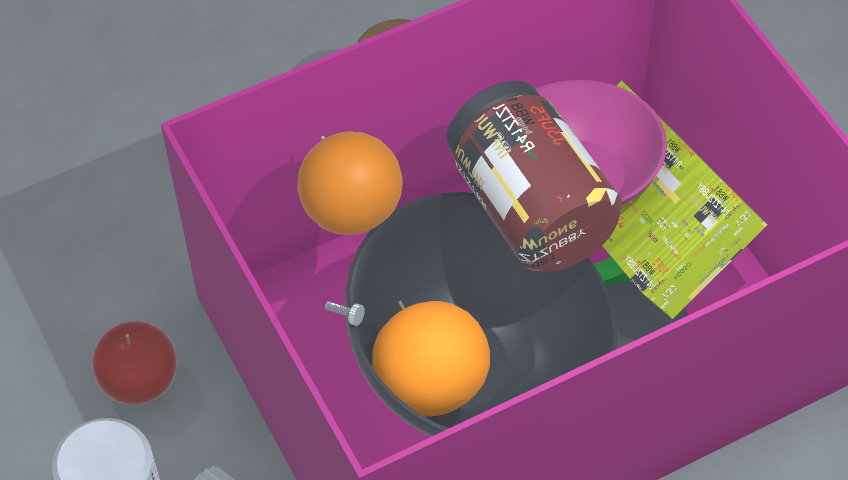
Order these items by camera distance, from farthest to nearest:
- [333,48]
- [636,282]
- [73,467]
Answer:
1. [333,48]
2. [636,282]
3. [73,467]

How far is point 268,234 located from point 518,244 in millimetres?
256

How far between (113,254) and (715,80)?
0.483 meters

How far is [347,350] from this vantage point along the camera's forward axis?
1443mm

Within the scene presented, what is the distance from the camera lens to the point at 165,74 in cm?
159.6

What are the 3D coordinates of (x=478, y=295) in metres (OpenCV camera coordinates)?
(0.040, 0.041, 1.401)

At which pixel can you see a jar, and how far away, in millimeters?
(533, 176), 1263 millimeters

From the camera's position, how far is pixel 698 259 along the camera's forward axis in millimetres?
1328

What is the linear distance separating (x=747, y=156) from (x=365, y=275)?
1.000 feet

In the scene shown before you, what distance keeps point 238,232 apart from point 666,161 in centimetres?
32.1

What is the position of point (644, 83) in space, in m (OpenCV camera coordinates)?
(0.178, -0.126, 1.544)

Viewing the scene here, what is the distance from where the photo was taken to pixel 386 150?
4.281 feet

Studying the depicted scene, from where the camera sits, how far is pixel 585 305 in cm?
136.9

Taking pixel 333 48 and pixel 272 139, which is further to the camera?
pixel 333 48

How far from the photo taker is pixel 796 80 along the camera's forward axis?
4.279 ft

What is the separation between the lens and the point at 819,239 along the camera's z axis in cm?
136.8

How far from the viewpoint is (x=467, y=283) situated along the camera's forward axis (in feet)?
4.590

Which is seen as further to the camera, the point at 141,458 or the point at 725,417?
the point at 725,417
